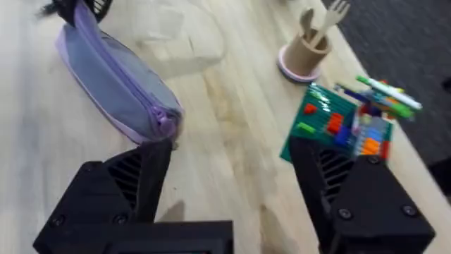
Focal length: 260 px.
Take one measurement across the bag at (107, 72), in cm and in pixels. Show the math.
Actual span ≈ 8.5 cm
Edges: (83, 89), (135, 54)
Span in the image = √((135 − 83)² + (89 − 54)²) = 63 px
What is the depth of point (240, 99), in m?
0.410
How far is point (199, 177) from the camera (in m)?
0.342
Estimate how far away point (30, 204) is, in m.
0.292
